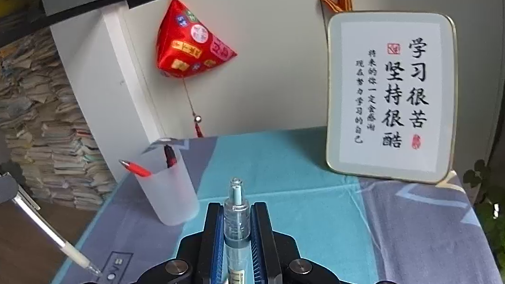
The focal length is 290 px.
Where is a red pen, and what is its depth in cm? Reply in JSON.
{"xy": [130, 166], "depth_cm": 35.6}
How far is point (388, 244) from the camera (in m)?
0.284
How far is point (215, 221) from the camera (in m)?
0.106
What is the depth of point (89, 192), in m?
1.240
